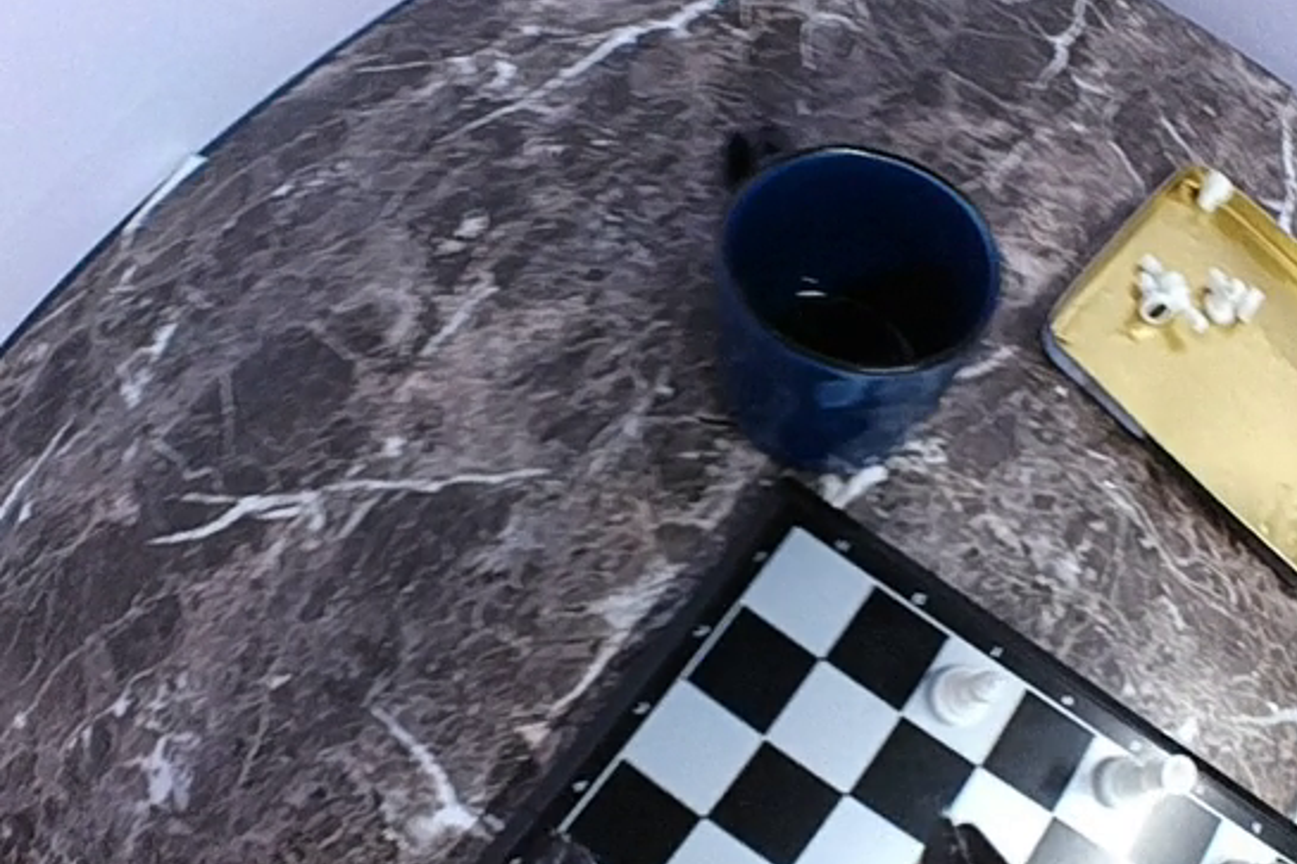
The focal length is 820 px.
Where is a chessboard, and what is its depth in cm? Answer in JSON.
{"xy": [753, 803], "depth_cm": 23.5}
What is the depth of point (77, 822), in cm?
21.9
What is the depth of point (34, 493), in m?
0.273
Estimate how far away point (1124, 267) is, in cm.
35.4
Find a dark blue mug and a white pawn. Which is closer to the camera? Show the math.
Dark blue mug: at (860, 265), depth ≈ 30.4 cm
White pawn: at (1124, 779), depth ≈ 24.1 cm
Compare the depths: 24.1 < 30.4
Answer: white pawn
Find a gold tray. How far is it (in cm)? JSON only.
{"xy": [1233, 398], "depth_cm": 32.6}
